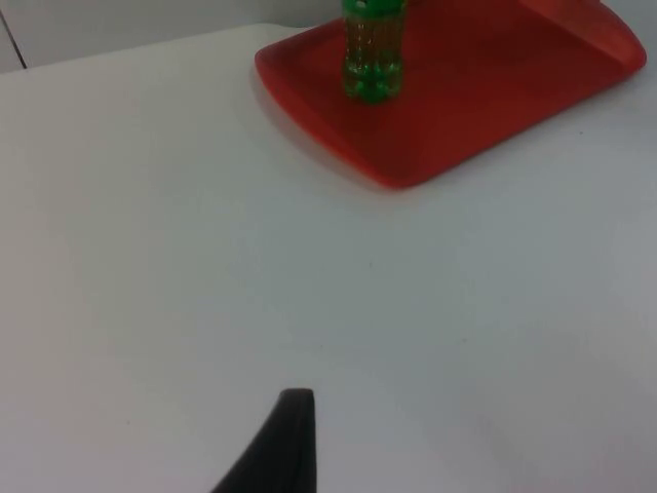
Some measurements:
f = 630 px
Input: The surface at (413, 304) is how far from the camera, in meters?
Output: 0.484 m
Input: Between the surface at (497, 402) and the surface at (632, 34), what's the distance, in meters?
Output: 0.464 m
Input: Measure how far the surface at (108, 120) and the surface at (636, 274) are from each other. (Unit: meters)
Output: 0.503 m
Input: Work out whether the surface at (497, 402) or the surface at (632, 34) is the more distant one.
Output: the surface at (632, 34)
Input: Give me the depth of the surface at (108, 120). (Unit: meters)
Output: 0.630 m
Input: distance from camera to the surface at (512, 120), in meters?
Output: 0.617 m
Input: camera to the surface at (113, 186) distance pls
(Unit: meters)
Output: 0.571 m
